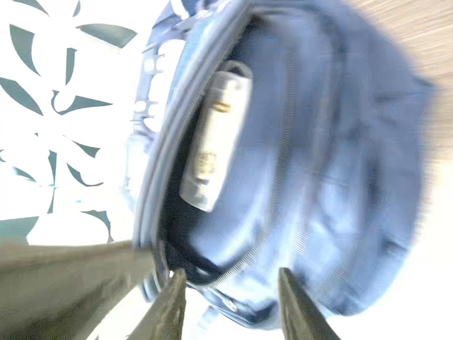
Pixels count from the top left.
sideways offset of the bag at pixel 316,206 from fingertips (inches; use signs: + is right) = +2.4
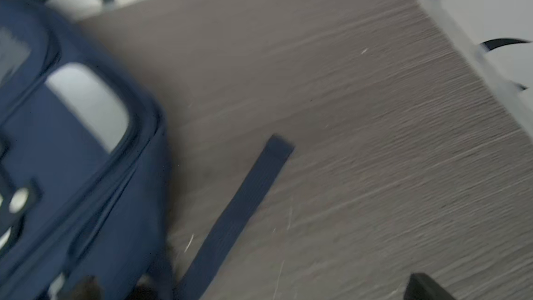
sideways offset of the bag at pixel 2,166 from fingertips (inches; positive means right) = -8.7
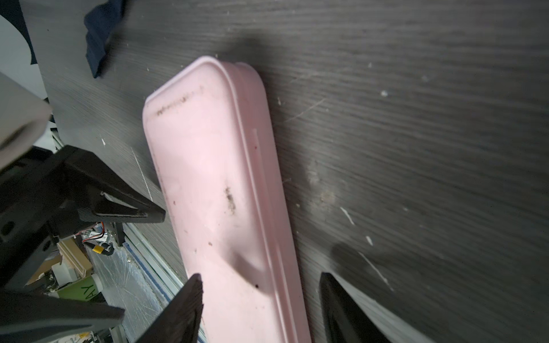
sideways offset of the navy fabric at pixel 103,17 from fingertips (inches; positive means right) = -5.6
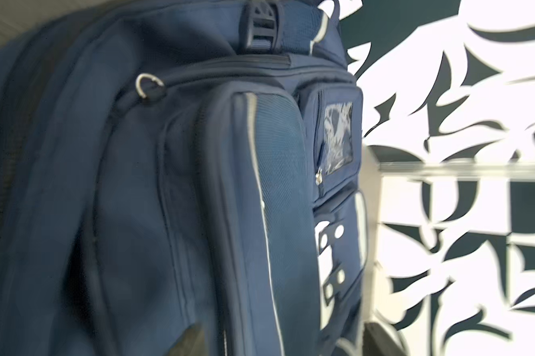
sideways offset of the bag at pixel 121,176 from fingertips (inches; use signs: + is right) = -2.5
